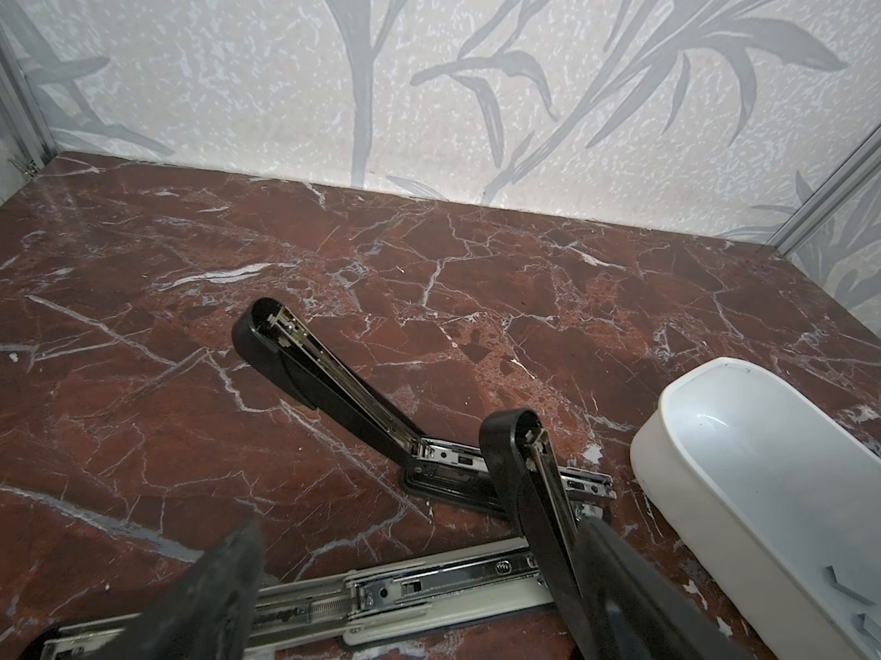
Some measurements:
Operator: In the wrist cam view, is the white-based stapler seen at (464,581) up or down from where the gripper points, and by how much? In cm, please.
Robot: down: 12.9cm
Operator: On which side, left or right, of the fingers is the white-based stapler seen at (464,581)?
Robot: right
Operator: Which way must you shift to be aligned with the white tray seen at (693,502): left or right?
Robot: right
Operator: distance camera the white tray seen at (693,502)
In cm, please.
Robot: 25.9cm
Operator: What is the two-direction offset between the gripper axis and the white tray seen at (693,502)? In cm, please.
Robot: right: 19.4cm, then down: 13.0cm
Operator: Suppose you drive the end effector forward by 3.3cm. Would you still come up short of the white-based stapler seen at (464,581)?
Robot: yes
